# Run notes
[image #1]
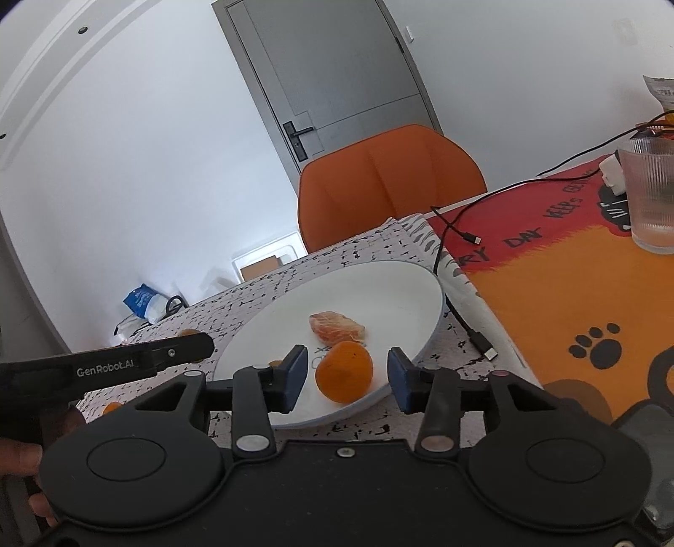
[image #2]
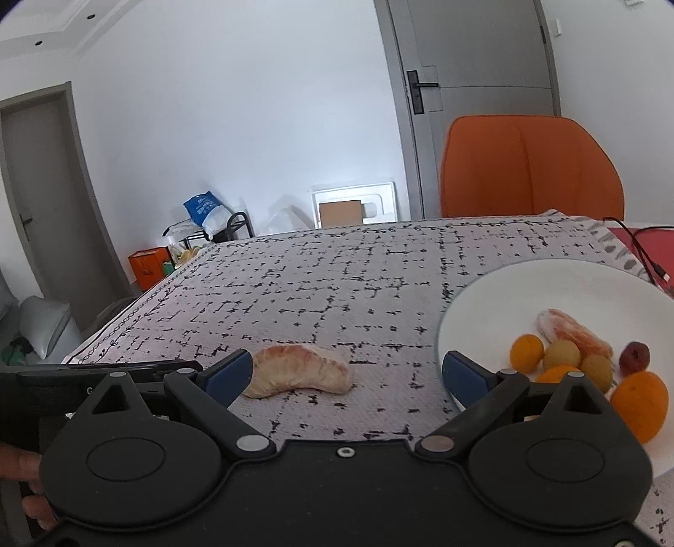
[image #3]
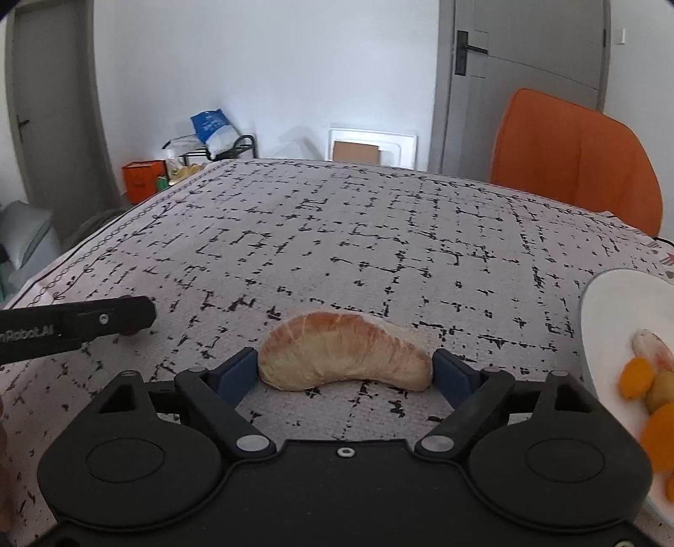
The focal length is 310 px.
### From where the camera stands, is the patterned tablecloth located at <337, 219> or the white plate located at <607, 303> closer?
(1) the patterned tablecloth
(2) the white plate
2

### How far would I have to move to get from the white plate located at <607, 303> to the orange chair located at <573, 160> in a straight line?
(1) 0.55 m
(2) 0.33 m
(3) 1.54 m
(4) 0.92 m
1

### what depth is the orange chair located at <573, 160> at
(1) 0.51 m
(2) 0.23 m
1

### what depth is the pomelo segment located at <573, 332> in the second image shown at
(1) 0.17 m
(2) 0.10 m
1

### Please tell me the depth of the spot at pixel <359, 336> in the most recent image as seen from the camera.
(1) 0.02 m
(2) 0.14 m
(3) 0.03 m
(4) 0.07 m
2

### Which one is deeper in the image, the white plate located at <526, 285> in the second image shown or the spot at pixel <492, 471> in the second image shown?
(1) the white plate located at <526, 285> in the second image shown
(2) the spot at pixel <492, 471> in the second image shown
1

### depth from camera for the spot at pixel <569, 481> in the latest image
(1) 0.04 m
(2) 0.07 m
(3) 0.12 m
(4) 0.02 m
1

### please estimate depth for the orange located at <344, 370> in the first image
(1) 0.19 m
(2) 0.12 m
1

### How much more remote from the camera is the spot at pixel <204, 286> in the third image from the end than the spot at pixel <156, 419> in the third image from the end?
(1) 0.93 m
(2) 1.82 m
2

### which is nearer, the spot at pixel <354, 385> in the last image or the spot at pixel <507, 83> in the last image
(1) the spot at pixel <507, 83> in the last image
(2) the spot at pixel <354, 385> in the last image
2

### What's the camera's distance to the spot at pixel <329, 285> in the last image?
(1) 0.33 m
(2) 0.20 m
2

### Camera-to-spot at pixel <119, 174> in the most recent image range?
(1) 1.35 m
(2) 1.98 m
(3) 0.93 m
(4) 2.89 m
2

